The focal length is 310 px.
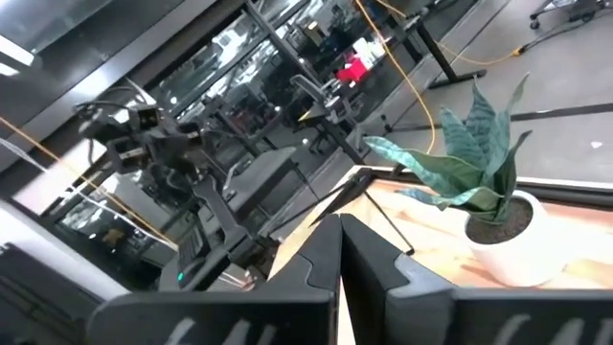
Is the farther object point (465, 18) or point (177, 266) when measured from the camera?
point (465, 18)

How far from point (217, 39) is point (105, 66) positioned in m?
1.199

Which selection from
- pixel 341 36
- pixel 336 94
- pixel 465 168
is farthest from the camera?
pixel 341 36

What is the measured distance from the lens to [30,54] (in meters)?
2.093

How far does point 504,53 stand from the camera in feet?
10.301

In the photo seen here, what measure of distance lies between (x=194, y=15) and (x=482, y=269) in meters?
3.658

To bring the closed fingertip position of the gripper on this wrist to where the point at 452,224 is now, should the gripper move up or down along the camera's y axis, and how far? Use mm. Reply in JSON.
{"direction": "down", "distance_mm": 70}

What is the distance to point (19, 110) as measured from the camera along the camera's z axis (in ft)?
9.703

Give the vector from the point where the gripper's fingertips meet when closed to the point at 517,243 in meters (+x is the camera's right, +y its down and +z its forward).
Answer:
(0.219, 0.060, 0.233)

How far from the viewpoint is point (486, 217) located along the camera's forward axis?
367 mm

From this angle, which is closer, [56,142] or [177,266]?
[177,266]

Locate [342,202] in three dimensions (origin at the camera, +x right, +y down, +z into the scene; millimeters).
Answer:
(86, 82, 869)

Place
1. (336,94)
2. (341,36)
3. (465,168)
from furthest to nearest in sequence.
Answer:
(341,36) > (336,94) > (465,168)

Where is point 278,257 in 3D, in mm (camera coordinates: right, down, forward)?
(-90, 224, 827)

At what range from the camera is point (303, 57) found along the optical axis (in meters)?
3.832

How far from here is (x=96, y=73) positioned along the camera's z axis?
10.094 ft

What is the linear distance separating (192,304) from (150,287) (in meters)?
4.223

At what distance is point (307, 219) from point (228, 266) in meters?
0.398

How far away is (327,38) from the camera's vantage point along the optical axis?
12.705 ft

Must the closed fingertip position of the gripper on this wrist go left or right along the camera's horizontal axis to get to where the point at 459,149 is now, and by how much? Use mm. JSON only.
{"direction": "right", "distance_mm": 162}

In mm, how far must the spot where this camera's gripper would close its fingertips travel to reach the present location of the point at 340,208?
766

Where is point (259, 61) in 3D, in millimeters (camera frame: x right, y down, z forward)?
(-637, -1348, 3734)

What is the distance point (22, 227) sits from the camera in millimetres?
3130

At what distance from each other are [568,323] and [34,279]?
3979mm

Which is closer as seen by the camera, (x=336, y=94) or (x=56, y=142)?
(x=336, y=94)

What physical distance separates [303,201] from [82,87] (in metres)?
2.584

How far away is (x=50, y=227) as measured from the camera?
10.797 feet
